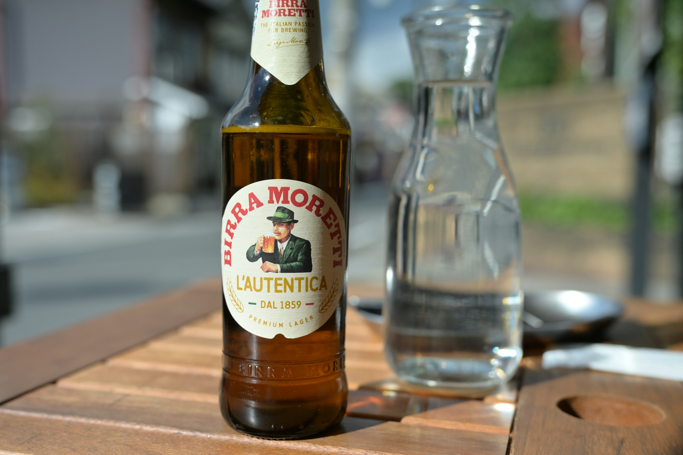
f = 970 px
From the viewpoint of this photo, the glass carafe located at (455, 213) is 52.2 cm away.
In camera coordinates, the blurred metal object located at (539, 313) has a depth of 68.3 cm.
From the lens, the oval bottle label located at (283, 258) is about 44.5 cm away.
The depth of the bottle base located at (283, 405) is 45.9 cm.
The brown glass bottle located at (315, 162) is at a depth of 45.8 cm.
From the viewpoint of this photo, the spot at pixel (259, 300) is 44.8 cm away.
